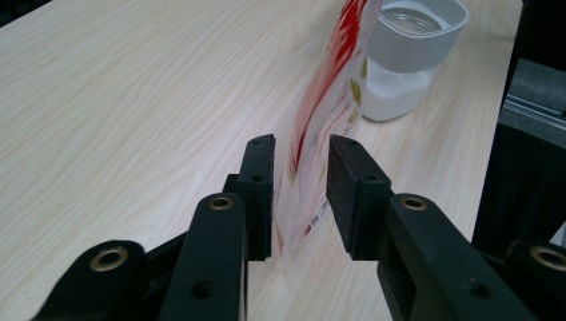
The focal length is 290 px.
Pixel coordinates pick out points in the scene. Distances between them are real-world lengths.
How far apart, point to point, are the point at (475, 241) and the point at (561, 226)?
It comes to 8.0 cm.
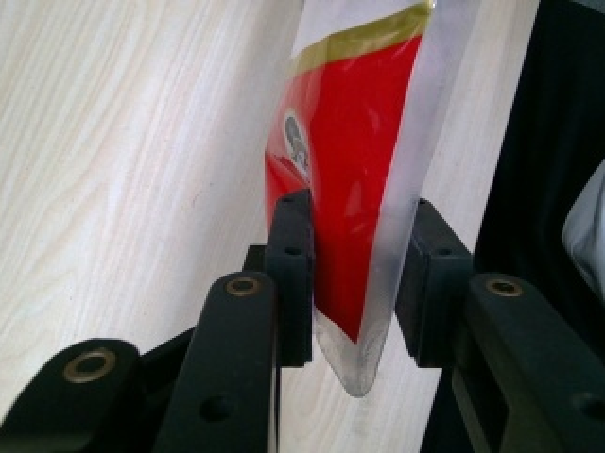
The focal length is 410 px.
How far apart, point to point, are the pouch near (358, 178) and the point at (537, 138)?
It comes to 34.2 cm.
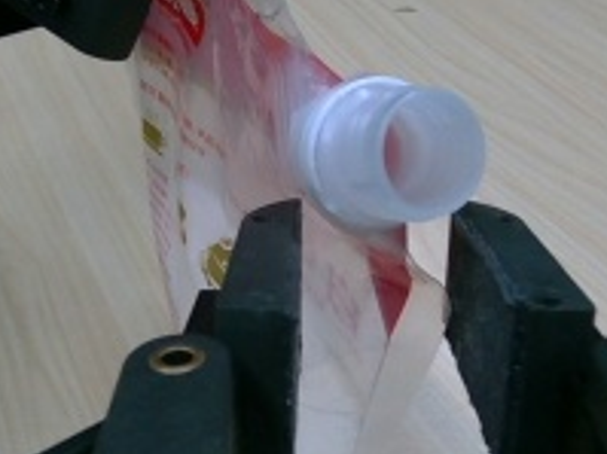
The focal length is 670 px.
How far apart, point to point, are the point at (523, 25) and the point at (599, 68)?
It comes to 6.4 cm.
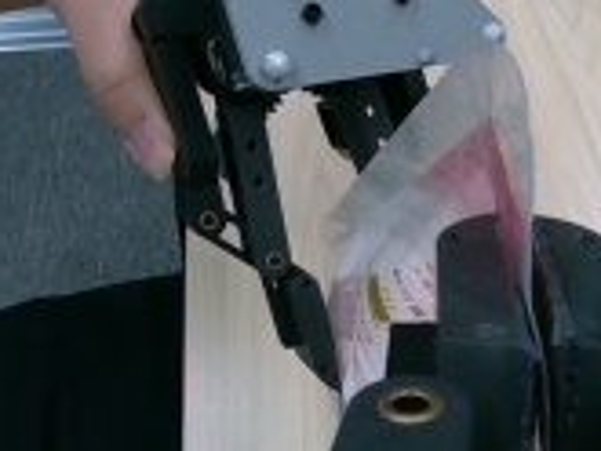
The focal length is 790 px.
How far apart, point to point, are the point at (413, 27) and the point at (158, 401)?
It comes to 31.8 cm.
